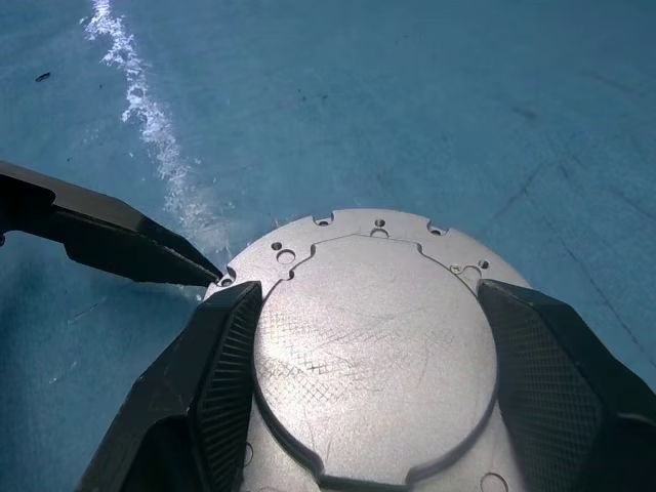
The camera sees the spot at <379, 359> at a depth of 9 cm.
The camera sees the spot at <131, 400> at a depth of 6 cm.
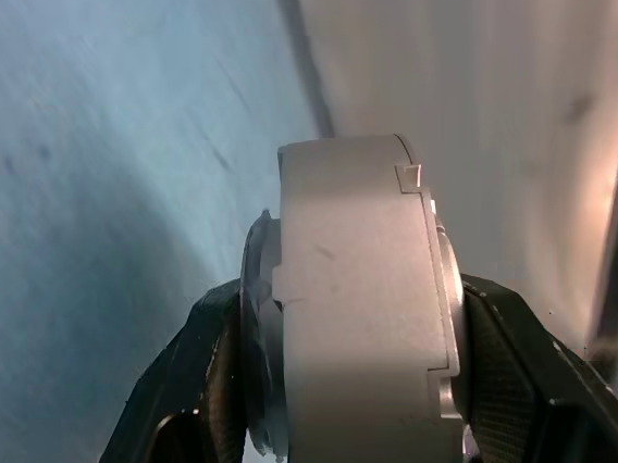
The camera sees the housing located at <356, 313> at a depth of 7 cm.
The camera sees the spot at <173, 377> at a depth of 7 cm.
